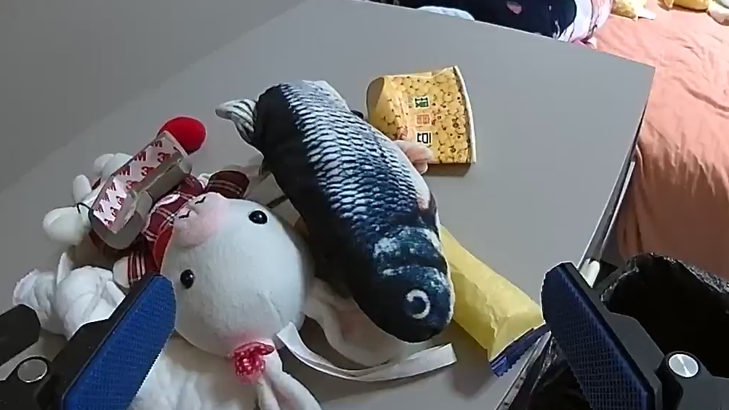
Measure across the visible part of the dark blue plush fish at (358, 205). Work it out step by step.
Real size ≈ 6.7 cm
Edge pixels: (307, 233), (420, 173)
Size in pixels = √((420 - 307)² + (233 - 173)²) = 128 px
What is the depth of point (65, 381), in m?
0.059
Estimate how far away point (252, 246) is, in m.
0.199
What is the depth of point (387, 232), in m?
0.199
